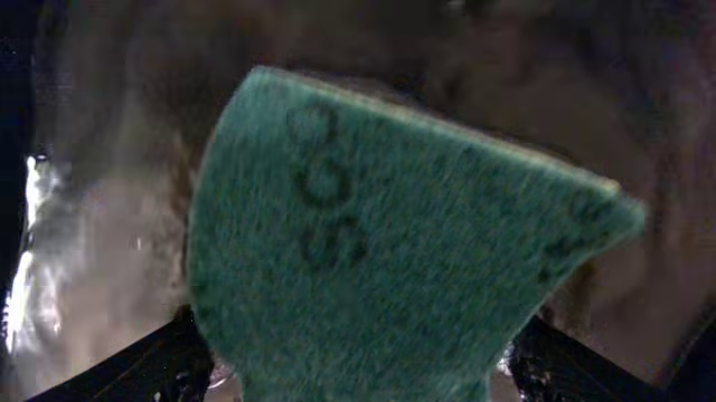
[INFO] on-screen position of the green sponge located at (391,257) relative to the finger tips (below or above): Above.
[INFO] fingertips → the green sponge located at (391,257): 4.2 centimeters.
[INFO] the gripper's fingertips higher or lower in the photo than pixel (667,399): Higher.
